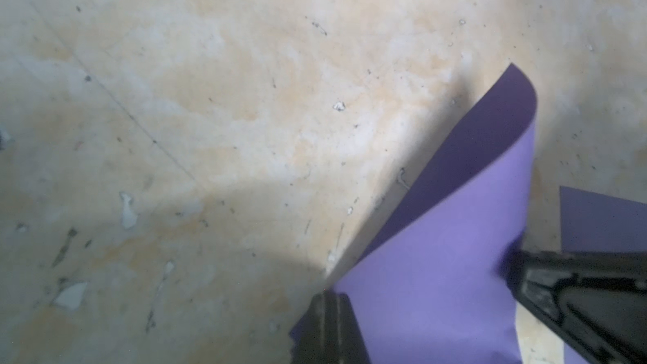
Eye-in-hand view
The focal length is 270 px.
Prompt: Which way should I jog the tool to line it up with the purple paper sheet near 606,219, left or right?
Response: right

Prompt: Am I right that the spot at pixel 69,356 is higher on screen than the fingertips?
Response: no

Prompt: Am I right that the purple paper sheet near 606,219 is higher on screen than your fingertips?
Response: yes

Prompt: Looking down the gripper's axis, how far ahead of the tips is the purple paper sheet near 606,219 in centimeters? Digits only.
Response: 4.2

